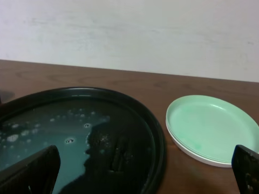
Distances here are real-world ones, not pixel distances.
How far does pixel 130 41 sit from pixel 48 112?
32.8 centimetres

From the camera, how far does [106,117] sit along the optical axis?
0.384 m

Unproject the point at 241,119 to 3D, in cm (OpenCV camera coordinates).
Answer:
(24.6, 4.9, 36.3)

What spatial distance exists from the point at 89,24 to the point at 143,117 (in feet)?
1.203

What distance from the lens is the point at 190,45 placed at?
54.1 centimetres

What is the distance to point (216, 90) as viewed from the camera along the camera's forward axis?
0.512 meters

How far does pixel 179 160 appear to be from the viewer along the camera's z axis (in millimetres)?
294

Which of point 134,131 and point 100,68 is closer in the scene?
point 134,131

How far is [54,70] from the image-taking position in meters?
0.606

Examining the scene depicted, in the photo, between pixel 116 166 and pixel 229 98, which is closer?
pixel 116 166

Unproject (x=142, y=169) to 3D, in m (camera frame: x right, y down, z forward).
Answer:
(0.021, 0.114, 0.273)

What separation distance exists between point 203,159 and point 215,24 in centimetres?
40.6

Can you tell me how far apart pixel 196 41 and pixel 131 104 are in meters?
0.306

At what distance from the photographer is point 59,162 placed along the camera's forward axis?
101mm

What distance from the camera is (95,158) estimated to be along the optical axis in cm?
29.4

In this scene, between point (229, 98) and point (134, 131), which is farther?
point (229, 98)

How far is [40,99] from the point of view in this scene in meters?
0.429
